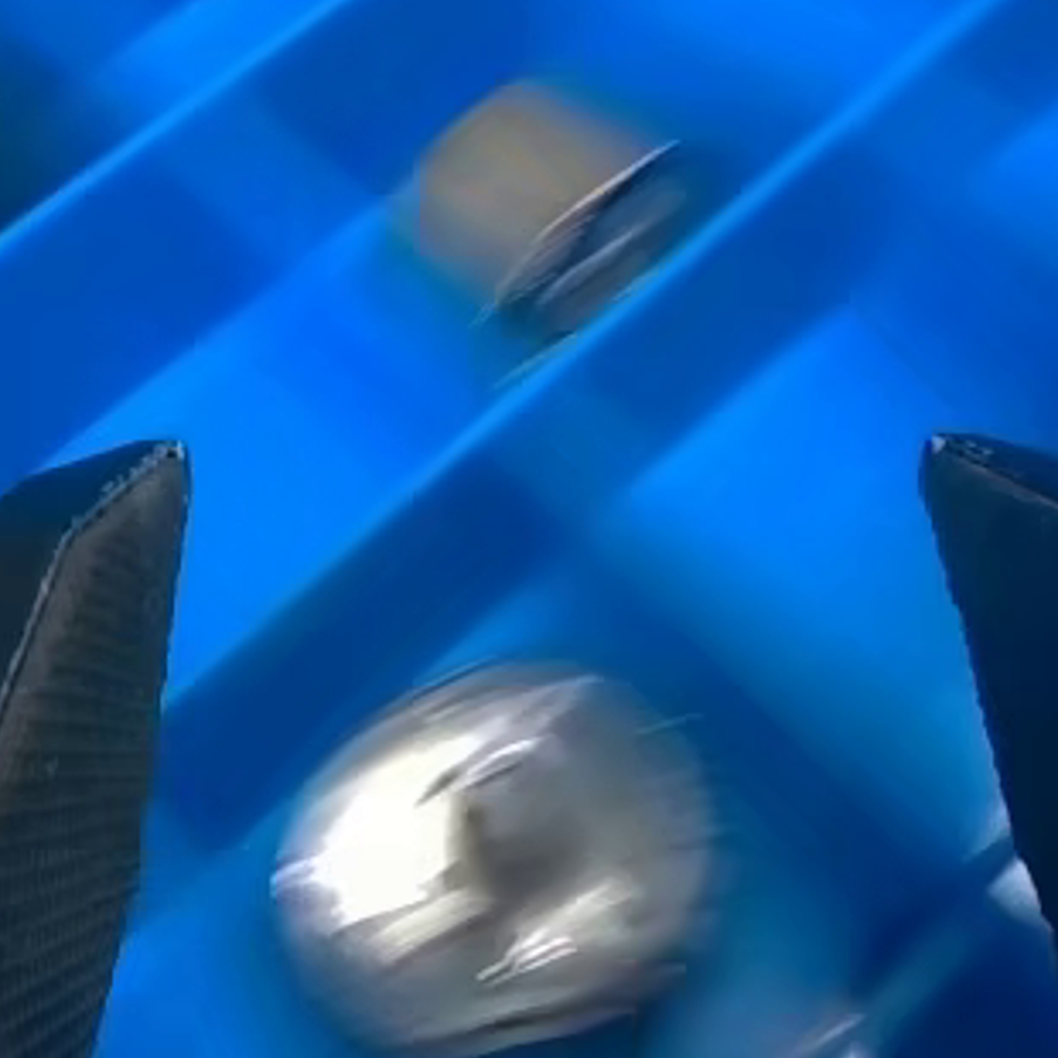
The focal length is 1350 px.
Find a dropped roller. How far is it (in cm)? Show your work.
Location: (493, 854)
Opposite edges: (285, 931), (709, 790)
Size in the image = √((709 − 285)² + (931 − 790)²) = 447 px
Physical size ≈ 4.0 cm
Distance = focal length × physical size ÷ size in the image = 1350 × 4.0 ÷ 447 = 12.1 cm
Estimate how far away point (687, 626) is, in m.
0.14
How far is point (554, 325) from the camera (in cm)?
14.5
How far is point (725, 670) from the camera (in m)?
0.13
